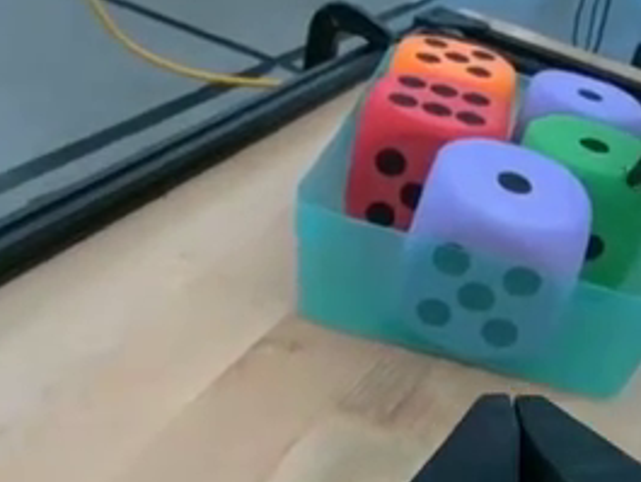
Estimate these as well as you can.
1. From this photo, how wide is the purple-blue die at 499,224 in cm? No need to be exact.
8 cm
2. What's the distance to the green die at 596,151 from the camera position in cm? No need to be exact.
43 cm
3. Now find how far the red die at 424,110 is from the green die at 596,151. (in cm) No need to be exact.
10 cm
4. Depth-wise, which is further back, the purple-blue die at 499,224 or the red die at 424,110?
the red die
